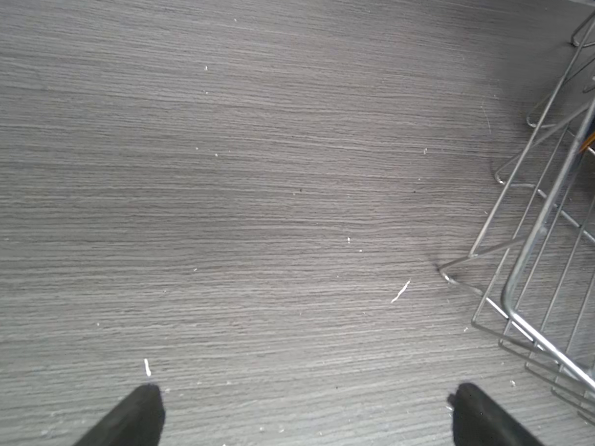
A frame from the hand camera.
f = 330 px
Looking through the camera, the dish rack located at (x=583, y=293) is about 29 cm away.
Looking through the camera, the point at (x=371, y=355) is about 24 cm away.
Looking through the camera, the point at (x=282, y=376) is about 23 cm away.
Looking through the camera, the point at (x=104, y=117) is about 24 cm away.
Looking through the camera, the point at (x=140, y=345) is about 21 cm away.
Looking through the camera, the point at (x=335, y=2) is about 32 cm away.
